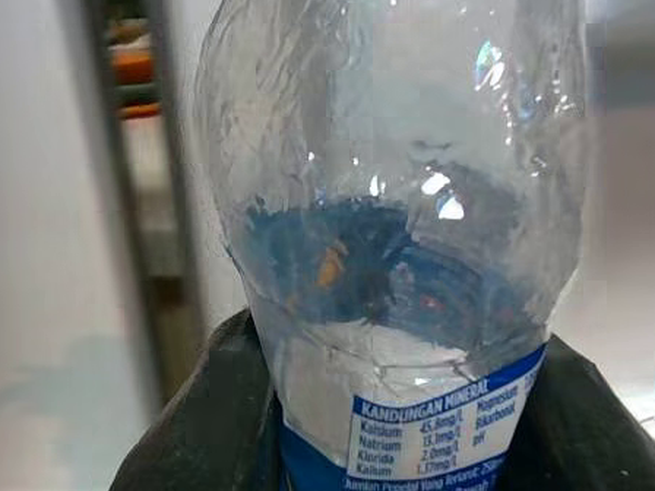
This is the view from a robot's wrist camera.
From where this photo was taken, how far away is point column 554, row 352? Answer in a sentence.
From where the picture was taken, point column 554, row 352 is about 7.4 cm away.

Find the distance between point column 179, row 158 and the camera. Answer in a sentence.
The z-distance from the camera to point column 179, row 158 is 21.4 cm.

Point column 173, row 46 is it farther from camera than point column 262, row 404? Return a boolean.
true

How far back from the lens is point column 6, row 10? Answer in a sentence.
The camera is separated from point column 6, row 10 by 19.7 cm.

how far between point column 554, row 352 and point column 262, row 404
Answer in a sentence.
The Euclidean distance from point column 554, row 352 to point column 262, row 404 measures 3.7 cm.

